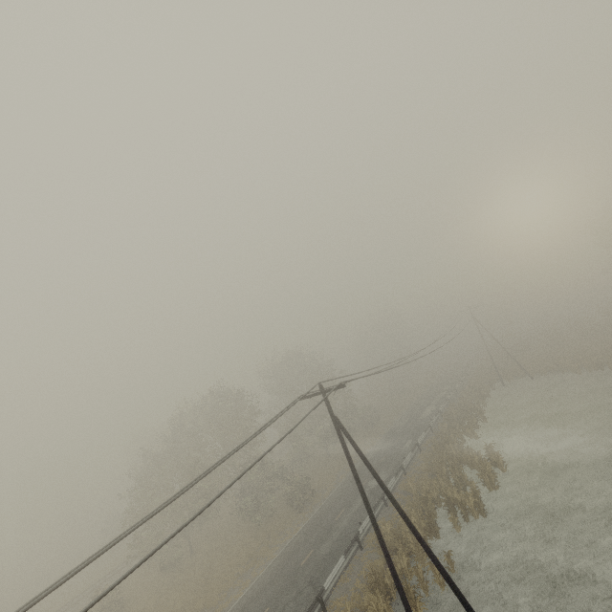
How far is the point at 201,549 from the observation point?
103 ft

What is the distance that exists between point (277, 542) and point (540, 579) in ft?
66.4

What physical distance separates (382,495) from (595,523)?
45.9ft

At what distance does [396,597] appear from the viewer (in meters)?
17.1

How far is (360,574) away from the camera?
1947 centimetres

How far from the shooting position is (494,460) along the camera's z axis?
24.5 m

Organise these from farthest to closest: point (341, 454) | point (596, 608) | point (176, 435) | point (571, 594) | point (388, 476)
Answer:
point (341, 454) → point (176, 435) → point (388, 476) → point (571, 594) → point (596, 608)

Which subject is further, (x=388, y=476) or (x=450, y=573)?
(x=388, y=476)

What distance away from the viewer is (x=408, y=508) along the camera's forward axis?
933 inches

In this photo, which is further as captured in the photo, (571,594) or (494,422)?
(494,422)

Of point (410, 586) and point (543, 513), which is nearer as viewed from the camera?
point (410, 586)

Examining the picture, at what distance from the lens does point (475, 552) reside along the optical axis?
1803 cm

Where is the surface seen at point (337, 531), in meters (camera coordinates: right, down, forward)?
(2.52, 18.27, 24.83)

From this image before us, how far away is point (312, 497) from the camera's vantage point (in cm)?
3228

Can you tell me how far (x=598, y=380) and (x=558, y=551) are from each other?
88.2 feet

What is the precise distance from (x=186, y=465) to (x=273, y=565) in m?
14.7

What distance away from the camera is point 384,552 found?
13688 mm

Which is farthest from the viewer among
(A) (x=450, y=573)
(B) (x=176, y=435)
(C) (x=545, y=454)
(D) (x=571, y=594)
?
(B) (x=176, y=435)

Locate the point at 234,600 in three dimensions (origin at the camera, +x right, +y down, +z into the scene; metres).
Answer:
(-5.11, 21.10, 21.95)
